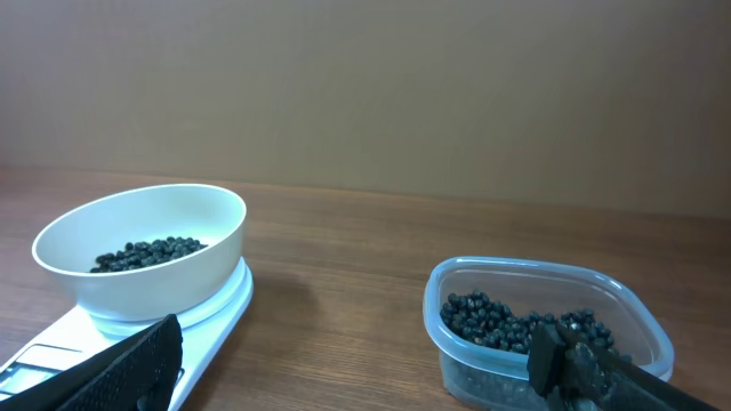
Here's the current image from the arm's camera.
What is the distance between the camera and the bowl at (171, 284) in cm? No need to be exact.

28 centimeters

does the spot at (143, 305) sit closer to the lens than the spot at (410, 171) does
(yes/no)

yes

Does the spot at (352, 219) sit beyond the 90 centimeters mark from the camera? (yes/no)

no

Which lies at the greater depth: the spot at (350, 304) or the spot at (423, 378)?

the spot at (350, 304)

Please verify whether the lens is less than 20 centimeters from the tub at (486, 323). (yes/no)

no

